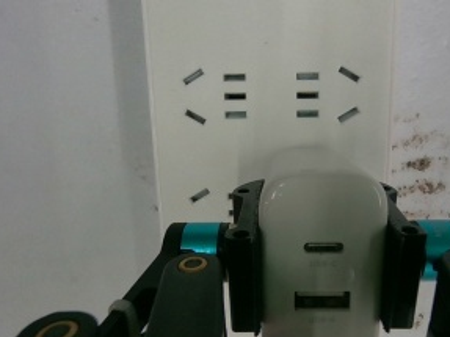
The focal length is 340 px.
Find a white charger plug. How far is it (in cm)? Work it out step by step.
Location: (323, 199)
Edges: (264, 257), (381, 257)
Apparent size = 381 - 264 = 117 px
True size ≈ 2.9 cm
Depth = focal length * true size / apparent size = 340 * 2.9 / 117 = 8.4 cm
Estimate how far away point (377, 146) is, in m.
0.12
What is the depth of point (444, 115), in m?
0.15
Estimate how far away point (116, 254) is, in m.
0.16
